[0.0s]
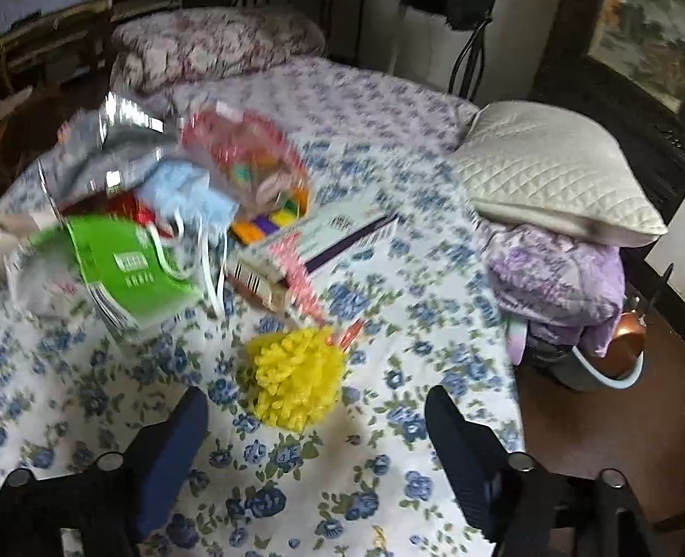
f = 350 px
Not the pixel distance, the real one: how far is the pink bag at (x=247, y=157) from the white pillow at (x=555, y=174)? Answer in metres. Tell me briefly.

0.427 meters

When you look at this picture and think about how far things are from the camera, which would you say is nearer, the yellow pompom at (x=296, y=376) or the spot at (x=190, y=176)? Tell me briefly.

The yellow pompom at (x=296, y=376), it seems.

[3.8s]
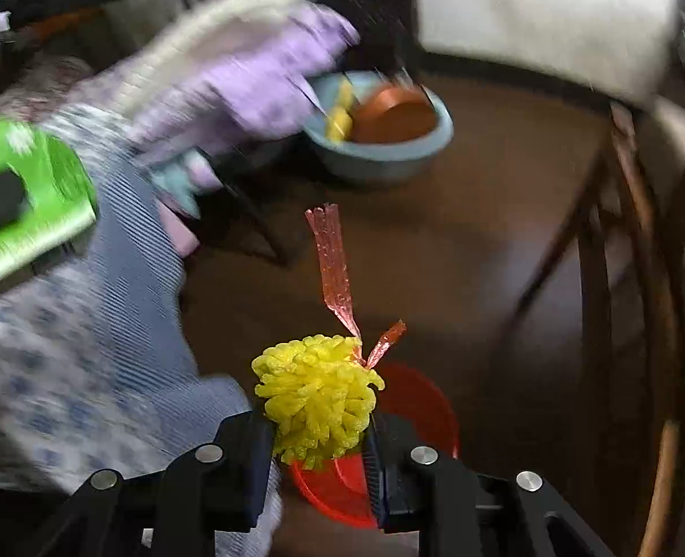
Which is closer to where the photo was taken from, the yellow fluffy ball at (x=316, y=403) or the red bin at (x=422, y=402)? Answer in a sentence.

That's the yellow fluffy ball.

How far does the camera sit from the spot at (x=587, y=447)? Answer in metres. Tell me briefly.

Approximately 0.256 meters.

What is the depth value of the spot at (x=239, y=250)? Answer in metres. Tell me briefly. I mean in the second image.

Maybe 0.817 meters.

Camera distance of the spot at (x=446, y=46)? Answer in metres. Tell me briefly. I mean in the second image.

Around 1.099 meters.

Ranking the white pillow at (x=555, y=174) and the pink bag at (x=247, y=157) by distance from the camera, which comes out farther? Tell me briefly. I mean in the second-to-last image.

The white pillow.

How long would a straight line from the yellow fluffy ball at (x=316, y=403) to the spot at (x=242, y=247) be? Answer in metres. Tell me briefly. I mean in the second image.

Somewhere around 0.777 meters.

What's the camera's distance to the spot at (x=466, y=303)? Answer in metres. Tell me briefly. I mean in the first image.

Depth: 0.217 meters.

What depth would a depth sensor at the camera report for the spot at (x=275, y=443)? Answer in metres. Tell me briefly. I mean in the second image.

Roughly 0.093 meters.

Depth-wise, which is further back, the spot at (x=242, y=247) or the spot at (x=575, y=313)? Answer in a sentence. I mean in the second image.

It's the spot at (x=242, y=247).

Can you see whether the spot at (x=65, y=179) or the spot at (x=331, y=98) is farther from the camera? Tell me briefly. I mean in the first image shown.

The spot at (x=331, y=98), by depth.

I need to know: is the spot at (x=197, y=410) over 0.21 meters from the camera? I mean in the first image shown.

no

